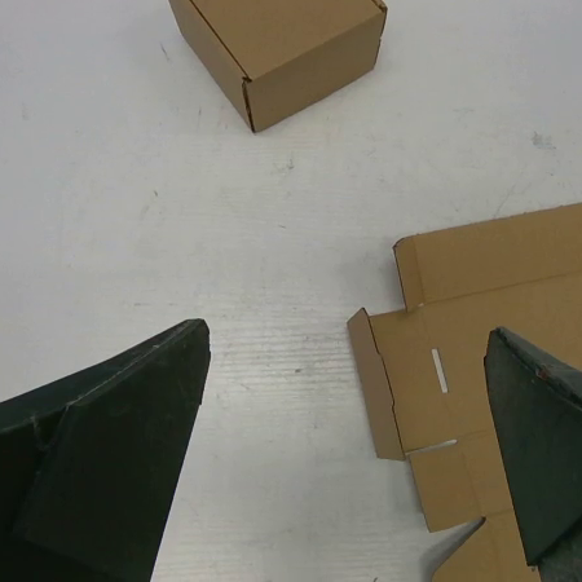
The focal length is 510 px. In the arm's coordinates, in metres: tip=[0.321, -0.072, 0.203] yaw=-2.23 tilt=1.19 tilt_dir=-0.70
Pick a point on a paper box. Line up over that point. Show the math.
Paper box: at (282, 31)
Going straight down, the gripper lands at: (326, 390)
Offset right in the picture ≈ -0.039 m
Offset up in the picture ≈ 0.224 m
Picture right, in the arm's axes = (cos(yaw), sin(yaw)) = (cos(-2.23), sin(-2.23)) = (-0.612, -0.790)
Picture up, in the arm's axes = (-sin(yaw), cos(yaw)) = (0.790, -0.612)
Move = offset right × picture right + offset up × picture up = -0.039 × (-0.612, -0.790) + 0.224 × (0.790, -0.612) = (0.201, -0.106) m
Target = tip + move = (0.321, -0.072) + (0.201, -0.106) = (0.522, -0.178) m
Distance to move = √(0.201² + (-0.106)²) = 0.227 m
Lined up to begin with (within 0.02 m)? 0.227 ≥ 0.02, so no
